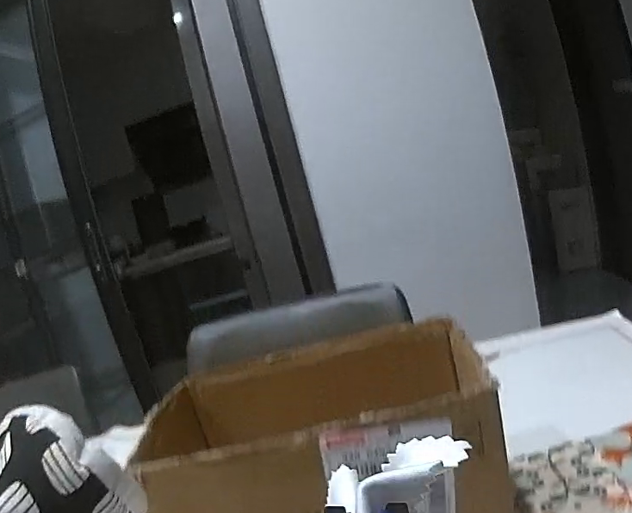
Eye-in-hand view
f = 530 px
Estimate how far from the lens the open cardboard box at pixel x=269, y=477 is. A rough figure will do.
28 cm.
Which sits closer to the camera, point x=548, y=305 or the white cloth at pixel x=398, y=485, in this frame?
The white cloth at pixel x=398, y=485.
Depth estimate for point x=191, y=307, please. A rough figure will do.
355 cm.
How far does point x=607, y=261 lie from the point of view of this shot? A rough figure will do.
330 cm.
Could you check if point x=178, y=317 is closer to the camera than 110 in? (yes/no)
No.
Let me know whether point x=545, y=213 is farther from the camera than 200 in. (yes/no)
No.
